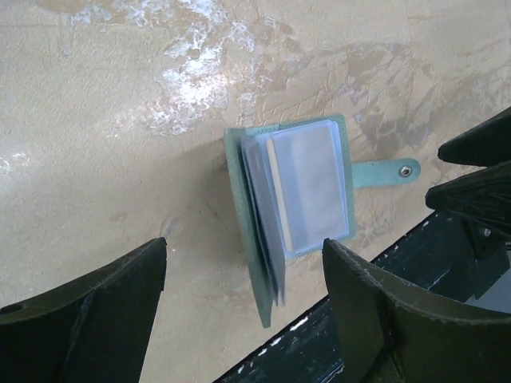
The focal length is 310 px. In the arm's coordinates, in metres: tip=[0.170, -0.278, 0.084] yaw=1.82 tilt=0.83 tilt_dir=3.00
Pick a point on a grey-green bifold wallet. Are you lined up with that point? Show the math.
Grey-green bifold wallet: at (293, 175)
Where the gripper would land if lowered vertically: (207, 220)
Gap right in the image ~ 0.061 m
Gap up in the image ~ 0.031 m
Image right, in the arm's axes = (cos(yaw), sin(yaw)) = (cos(1.82), sin(1.82)) = (-0.247, 0.969)
Image up, in the arm's axes = (-sin(yaw), cos(yaw)) = (-0.969, -0.247)
Move = gap right * image right + gap up * image up = 0.061 * (-0.247, 0.969) + 0.031 * (-0.969, -0.247) = (-0.045, 0.051) m
Target = tip + move = (0.170, -0.278) + (-0.045, 0.051) = (0.125, -0.227) m
Length of the move = sqrt((-0.045)**2 + 0.051**2) = 0.068 m
Lined up (within 0.02 m)? 0.068 >= 0.02, so no
